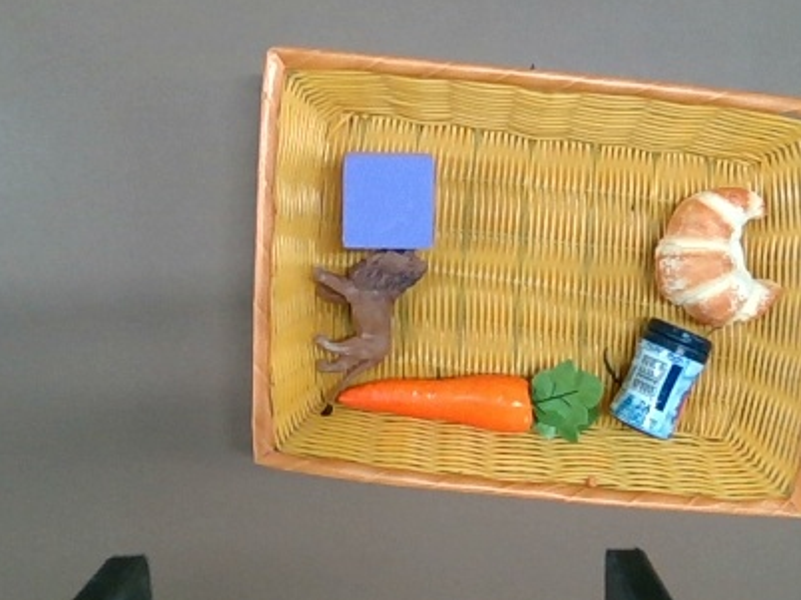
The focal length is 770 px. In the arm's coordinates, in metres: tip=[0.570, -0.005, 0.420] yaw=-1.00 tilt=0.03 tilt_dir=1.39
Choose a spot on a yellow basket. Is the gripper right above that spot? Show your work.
Yellow basket: pixel (568, 170)
Going straight down, the gripper lands at: (426, 309)
Offset right in the picture ≈ 0.107 m
Offset up in the picture ≈ 0.101 m
Picture right, in the arm's axes = (cos(yaw), sin(yaw)) = (cos(-1.00), sin(-1.00)) = (0.540, -0.841)
Picture up, in the arm's axes = (-sin(yaw), cos(yaw)) = (0.841, 0.540)
Move = offset right * picture right + offset up * picture up = 0.107 * (0.540, -0.841) + 0.101 * (0.841, 0.540) = (0.143, -0.035) m
New position = tip + move = (0.570, -0.005) + (0.143, -0.035) = (0.713, -0.040) m
Distance to move = sqrt(0.143^2 + (-0.035)^2) = 0.147 m
Lined up (within 0.02 m)? 0.147 >= 0.02, so no
